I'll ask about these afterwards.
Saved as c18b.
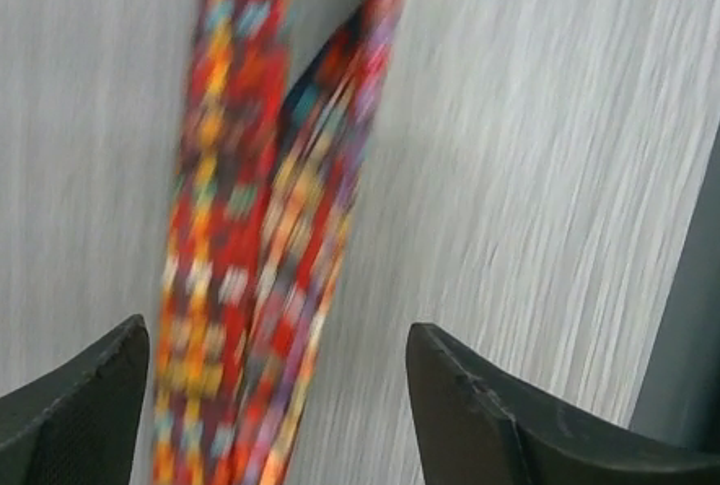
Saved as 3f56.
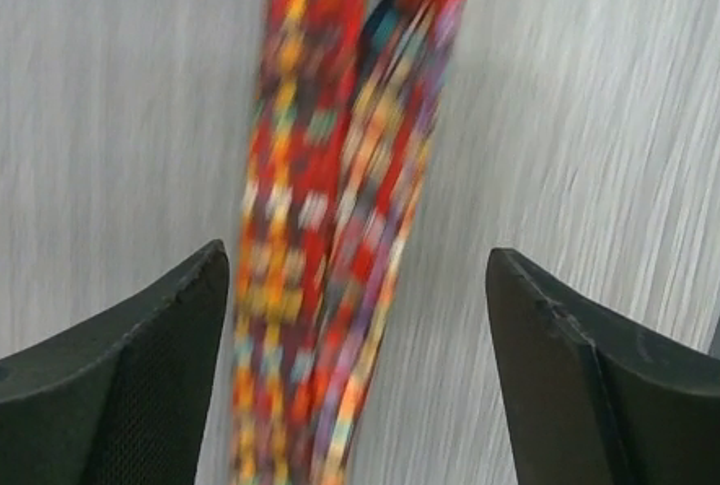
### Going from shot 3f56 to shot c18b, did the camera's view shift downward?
no

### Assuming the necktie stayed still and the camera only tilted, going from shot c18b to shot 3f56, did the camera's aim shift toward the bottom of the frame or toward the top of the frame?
toward the bottom of the frame

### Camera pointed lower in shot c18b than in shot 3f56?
no

